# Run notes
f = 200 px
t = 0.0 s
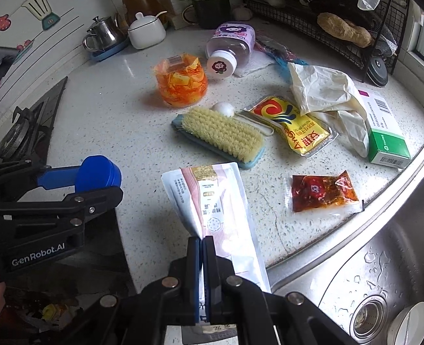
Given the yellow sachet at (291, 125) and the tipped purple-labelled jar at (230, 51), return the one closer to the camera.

The yellow sachet is in front.

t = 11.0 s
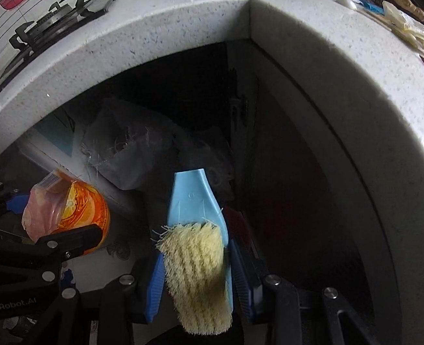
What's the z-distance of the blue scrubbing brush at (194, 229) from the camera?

About 10.3 cm.

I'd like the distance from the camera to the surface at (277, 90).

I'd estimate 17.1 cm.

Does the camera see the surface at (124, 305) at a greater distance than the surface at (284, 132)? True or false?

False

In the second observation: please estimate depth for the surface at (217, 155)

I'd say 55.5 cm.

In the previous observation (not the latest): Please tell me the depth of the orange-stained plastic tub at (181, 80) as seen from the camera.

The orange-stained plastic tub at (181, 80) sits about 22.0 cm away.

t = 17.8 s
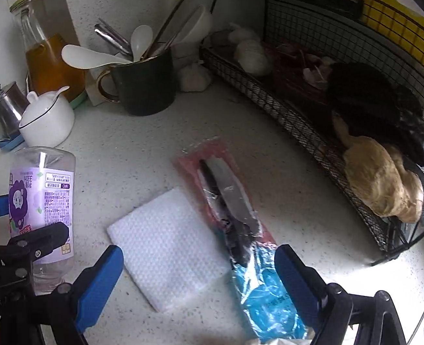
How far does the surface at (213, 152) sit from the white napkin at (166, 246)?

roughly 12.1 cm

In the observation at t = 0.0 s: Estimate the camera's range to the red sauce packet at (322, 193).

I'd say 16.8 cm.

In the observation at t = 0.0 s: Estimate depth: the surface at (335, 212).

It's about 16.2 cm away.

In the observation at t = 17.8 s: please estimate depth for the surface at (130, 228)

Roughly 17.9 cm from the viewpoint.

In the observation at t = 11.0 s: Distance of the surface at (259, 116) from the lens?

I'd estimate 25.1 cm.

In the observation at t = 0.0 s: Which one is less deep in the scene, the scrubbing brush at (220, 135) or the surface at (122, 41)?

The scrubbing brush at (220, 135).

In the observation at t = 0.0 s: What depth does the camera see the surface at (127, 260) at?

Close to 16.9 cm.

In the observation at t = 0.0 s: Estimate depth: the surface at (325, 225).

Depth: 15.9 cm.

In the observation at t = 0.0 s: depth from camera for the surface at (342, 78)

About 19.2 cm.

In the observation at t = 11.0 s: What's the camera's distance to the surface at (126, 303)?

About 5.7 cm from the camera.

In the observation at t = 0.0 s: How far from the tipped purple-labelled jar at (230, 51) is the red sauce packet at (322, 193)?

Around 22.1 cm.

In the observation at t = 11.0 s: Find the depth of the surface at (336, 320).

I'd say 4.5 cm.

